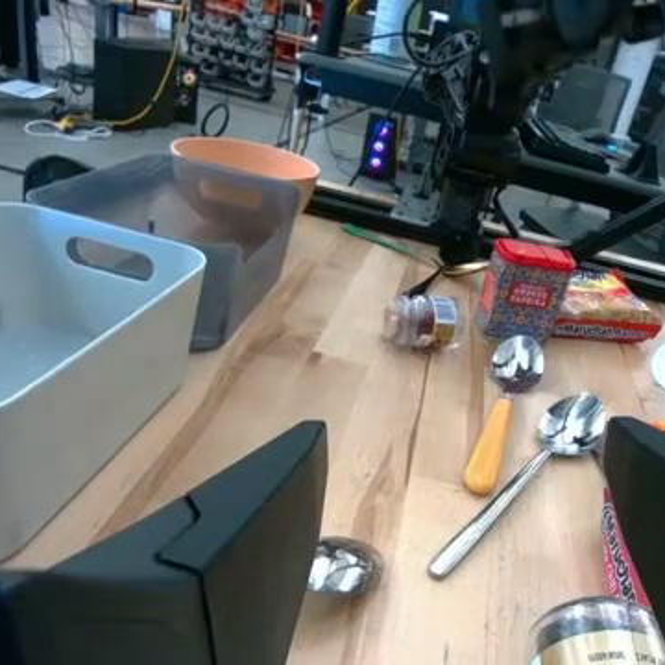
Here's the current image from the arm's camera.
Ignoring left-right and up-down, how far ahead of the fingers along the gripper's pointing direction is the spoon at (571,427) (centimetres)?

Approximately 25.8 centimeters.

How far away from the fingertips is the white bin at (6,353) (centimetres)?

Approximately 35.0 centimeters.

Measure the sideways offset of the small spice jar at (531,268) from the jaws. [centimetres]

Right: 8.6 centimeters.

Range to the small spice jar at (531,268) (centimetres)?

Approximately 50.5 centimeters.

The spoon at (571,427) right of the gripper? Return a boolean.

True

